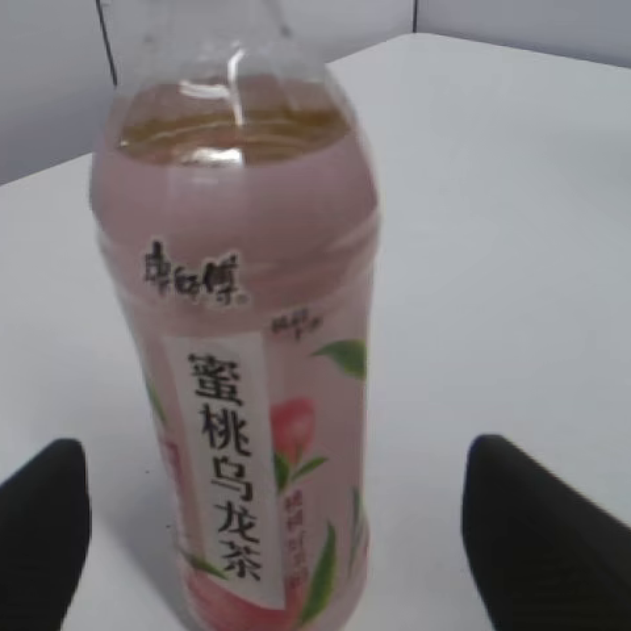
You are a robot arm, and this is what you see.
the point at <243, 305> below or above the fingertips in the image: above
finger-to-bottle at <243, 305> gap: 0.03m
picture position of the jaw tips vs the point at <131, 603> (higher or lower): higher
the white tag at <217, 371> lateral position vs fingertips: left 0.01m
